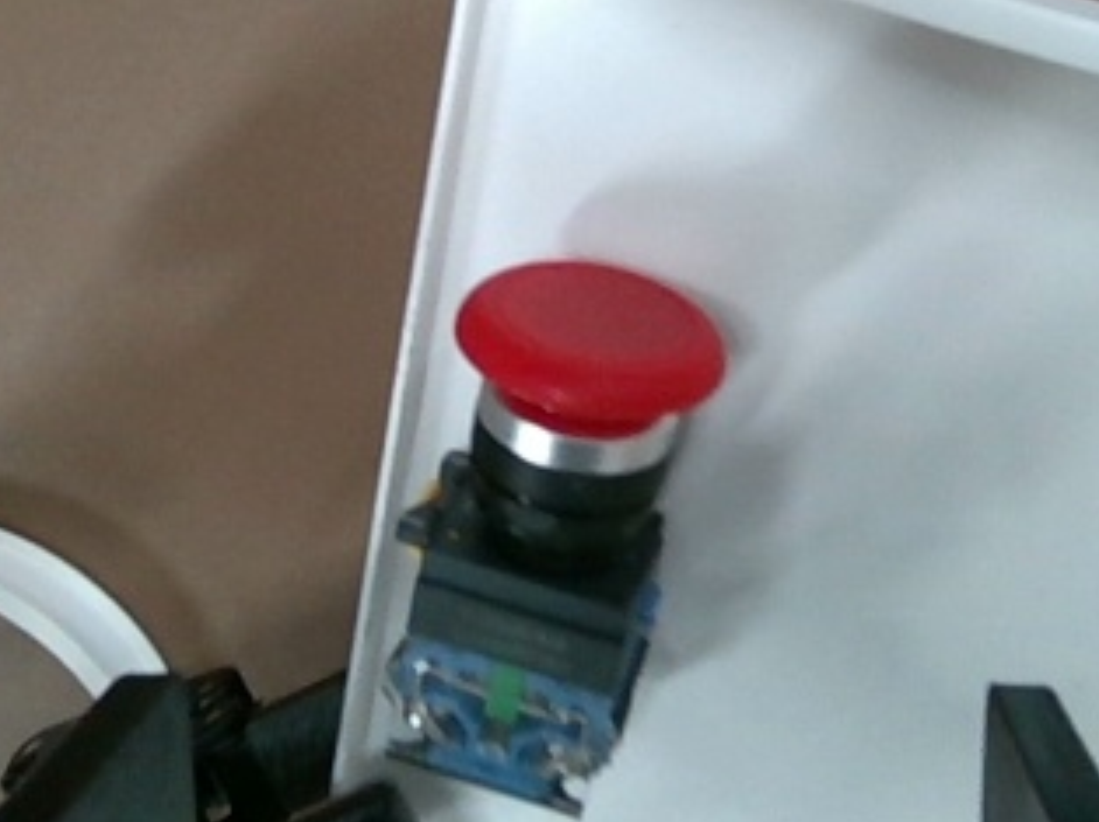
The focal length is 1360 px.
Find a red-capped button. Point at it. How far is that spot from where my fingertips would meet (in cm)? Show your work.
Where the fingertips would meet: at (599, 718), depth: about 16.4 cm
Red-capped button: at (589, 344), depth: about 20.0 cm
Forward = object depth - fingertip depth = 20.0 - 16.4 = 3.6 cm
Right of the fingertips: about -0.4 cm
Down from the fingertips: about -4.2 cm
Distance = sqrt(forward^2 + right^2 + down^2) = sqrt(3.6^2 + (-0.4)^2 + (-4.2)^2) = 5.5 cm
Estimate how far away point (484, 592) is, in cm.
21.1
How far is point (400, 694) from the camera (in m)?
0.217
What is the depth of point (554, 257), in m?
0.220
